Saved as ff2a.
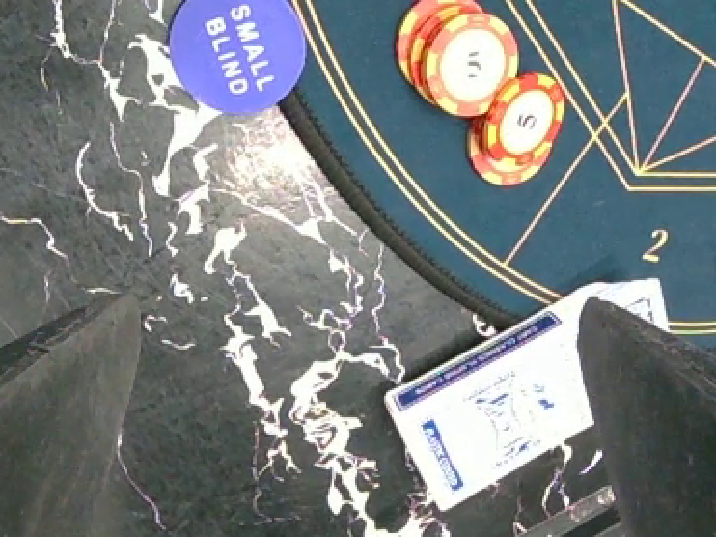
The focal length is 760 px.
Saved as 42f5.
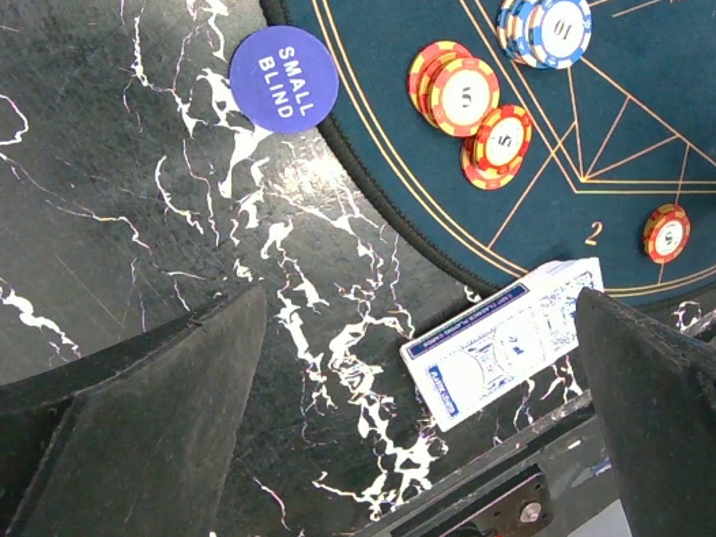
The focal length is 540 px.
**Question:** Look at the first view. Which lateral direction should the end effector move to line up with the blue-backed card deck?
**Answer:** Right

